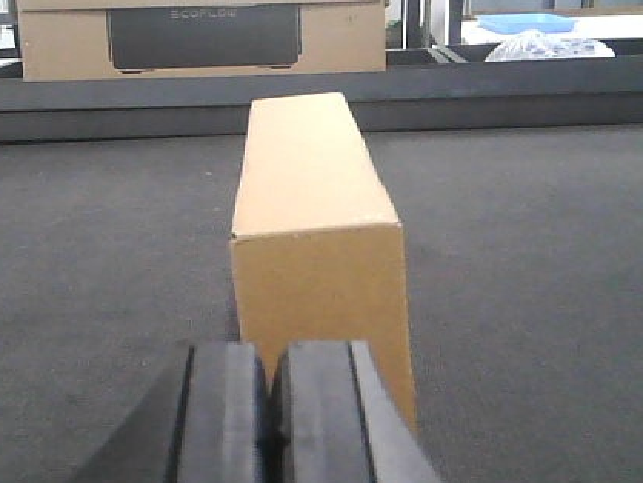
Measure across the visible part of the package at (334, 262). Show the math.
Physical span ≈ 5.5 cm
Edge pixels: (233, 270), (405, 258)
Span in pixels = √((405 - 233)² + (270 - 258)²) = 172 px
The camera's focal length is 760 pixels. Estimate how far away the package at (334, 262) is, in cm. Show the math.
Depth = focal length · physical span / span in pixels = 760 · 5.5 / 172 = 24.3 cm
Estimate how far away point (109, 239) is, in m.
0.648
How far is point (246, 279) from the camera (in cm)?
24.7
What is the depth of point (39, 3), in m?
0.954
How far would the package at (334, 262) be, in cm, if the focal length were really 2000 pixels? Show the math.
Depth = focal length · physical span / span in pixels = 2000 · 5.5 / 172 = 64.0 cm
